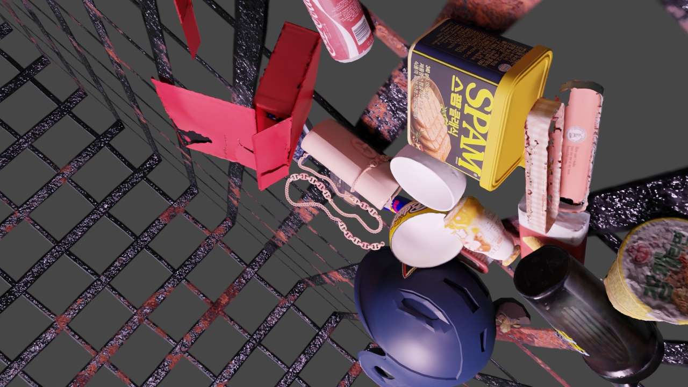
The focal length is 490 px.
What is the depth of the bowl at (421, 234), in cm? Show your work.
Edges: (389, 245), (462, 245)
True size ≈ 11.6 cm
Size in pixels = 462 − 389 = 73 px
Depth = focal length × true size ÷ size in pixels = 490 × 11.6 ÷ 73 = 77.9 cm
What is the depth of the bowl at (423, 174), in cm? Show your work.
Edges: (391, 159), (461, 197)
True size ≈ 10.7 cm
Size in pixels = √((461 − 391)² + (197 − 159)²) = 80 px
Depth = focal length × true size ÷ size in pixels = 490 × 10.7 ÷ 80 = 65.5 cm
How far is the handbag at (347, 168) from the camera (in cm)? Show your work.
Edges: (301, 147), (394, 204)
True size ≈ 17.1 cm
Size in pixels = √((394 − 301)² + (204 − 147)²) = 109 px
Depth = focal length × true size ÷ size in pixels = 490 × 17.1 ÷ 109 = 76.9 cm
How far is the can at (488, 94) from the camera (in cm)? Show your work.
Edges: (520, 42), (481, 187)
True size ≈ 14.4 cm
Size in pixels = √((520 − 481)² + (187 − 42)²) = 150 px
Depth = focal length × true size ÷ size in pixels = 490 × 14.4 ÷ 150 = 47.0 cm
